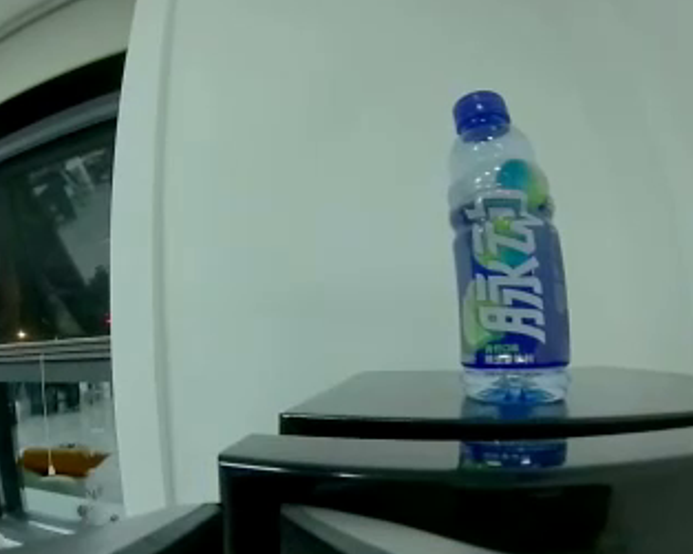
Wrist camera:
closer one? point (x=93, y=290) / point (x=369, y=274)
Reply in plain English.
Point (x=369, y=274) is the nearer one.
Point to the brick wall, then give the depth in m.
I can't see the brick wall here.
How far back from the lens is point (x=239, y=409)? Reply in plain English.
It's roughly 0.490 m from the lens.
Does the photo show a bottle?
Yes.
